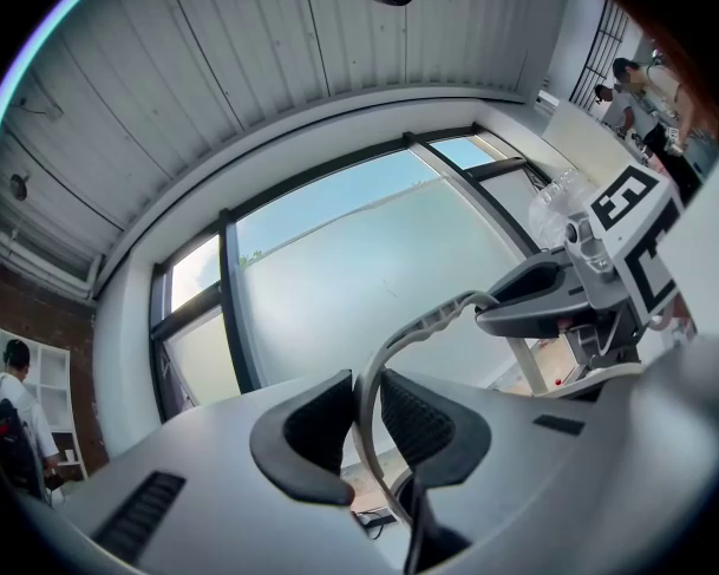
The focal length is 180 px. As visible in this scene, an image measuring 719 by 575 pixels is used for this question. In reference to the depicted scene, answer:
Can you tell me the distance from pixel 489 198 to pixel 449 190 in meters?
0.282

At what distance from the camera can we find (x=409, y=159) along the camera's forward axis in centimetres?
121.5

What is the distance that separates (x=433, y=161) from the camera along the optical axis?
1099 mm

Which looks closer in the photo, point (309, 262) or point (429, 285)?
point (429, 285)

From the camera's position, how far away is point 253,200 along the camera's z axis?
3.934 ft

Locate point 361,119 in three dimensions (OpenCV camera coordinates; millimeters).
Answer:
(13, -1220, 1005)

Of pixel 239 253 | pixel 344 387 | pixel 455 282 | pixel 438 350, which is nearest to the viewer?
pixel 344 387

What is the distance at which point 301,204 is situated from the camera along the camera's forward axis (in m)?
1.160

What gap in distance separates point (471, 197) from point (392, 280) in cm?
79.5

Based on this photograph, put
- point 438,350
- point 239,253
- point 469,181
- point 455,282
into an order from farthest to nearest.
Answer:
point 239,253 > point 469,181 > point 455,282 > point 438,350

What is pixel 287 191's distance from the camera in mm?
1210

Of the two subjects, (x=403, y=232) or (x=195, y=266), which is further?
(x=195, y=266)

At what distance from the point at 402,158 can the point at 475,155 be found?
29.37 inches

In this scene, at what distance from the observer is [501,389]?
66.1 centimetres

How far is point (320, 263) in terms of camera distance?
973 mm

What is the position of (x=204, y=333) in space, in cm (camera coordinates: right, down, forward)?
(-101.2, 30.8, 94.5)

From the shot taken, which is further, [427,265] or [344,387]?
[427,265]

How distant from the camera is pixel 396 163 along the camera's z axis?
3.966 ft

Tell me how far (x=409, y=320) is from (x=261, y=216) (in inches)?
48.51

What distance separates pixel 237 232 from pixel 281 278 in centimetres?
62.4

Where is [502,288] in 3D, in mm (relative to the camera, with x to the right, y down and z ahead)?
(147, 2, 155)

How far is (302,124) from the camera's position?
95.8cm

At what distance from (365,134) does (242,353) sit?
1673 millimetres
